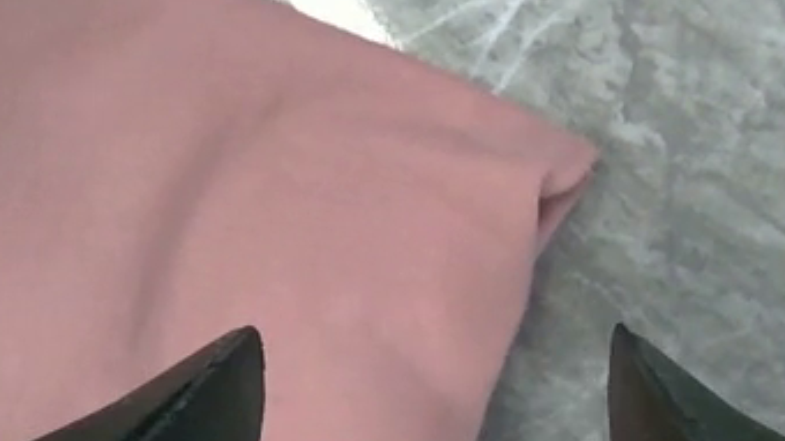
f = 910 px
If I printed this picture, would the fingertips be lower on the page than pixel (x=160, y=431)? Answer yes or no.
No.
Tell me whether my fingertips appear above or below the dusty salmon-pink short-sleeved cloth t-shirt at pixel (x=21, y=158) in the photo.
The fingertips appear below the dusty salmon-pink short-sleeved cloth t-shirt at pixel (x=21, y=158) in the photo.
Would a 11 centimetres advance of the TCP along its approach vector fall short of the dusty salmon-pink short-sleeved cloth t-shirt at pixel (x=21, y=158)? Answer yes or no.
No.
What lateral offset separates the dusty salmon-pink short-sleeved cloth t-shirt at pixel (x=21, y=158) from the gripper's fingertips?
From here, 0.103 metres left.
